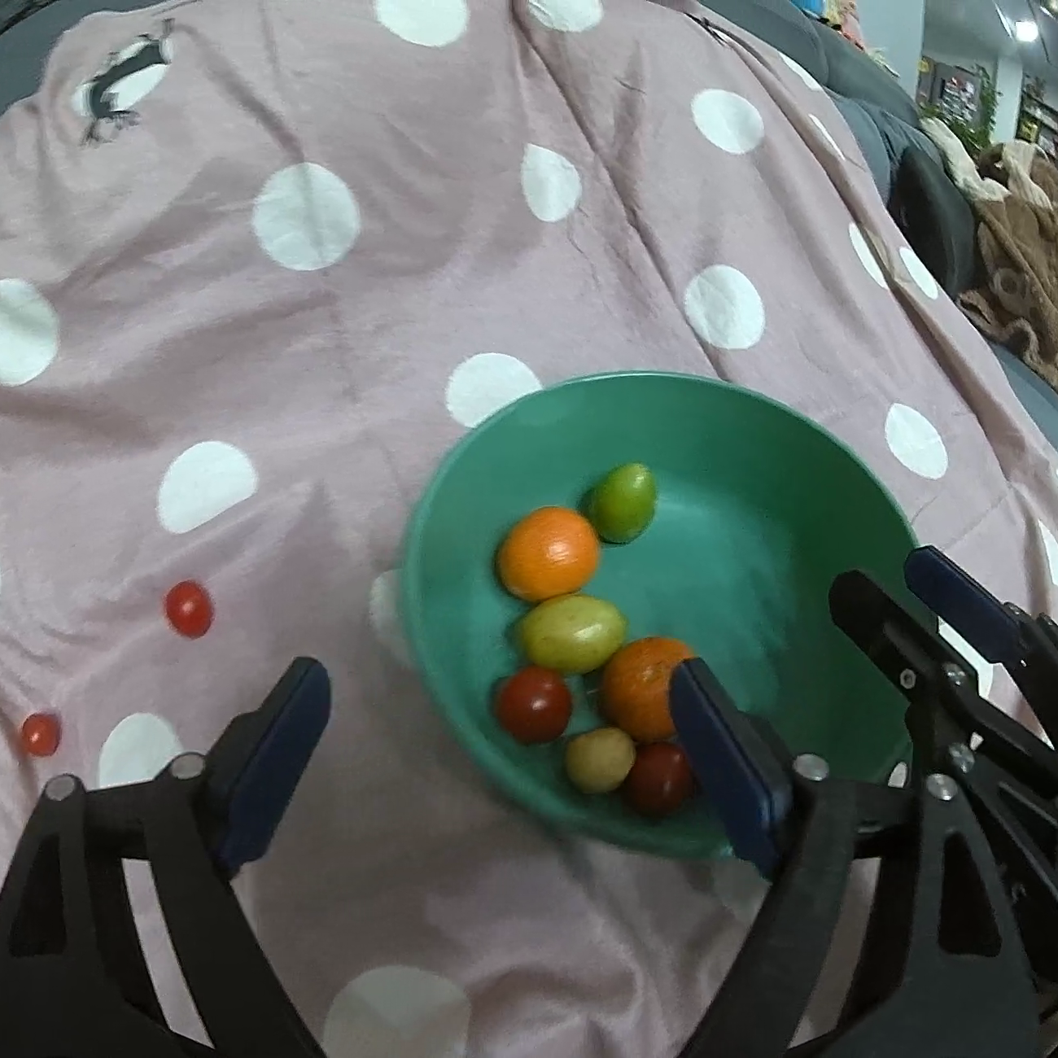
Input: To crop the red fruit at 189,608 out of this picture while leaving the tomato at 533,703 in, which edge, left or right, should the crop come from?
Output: left
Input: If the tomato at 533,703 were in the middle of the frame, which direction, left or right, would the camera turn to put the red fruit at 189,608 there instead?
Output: left
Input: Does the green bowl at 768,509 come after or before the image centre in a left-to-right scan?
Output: after
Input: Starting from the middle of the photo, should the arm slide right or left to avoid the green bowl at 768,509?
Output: left
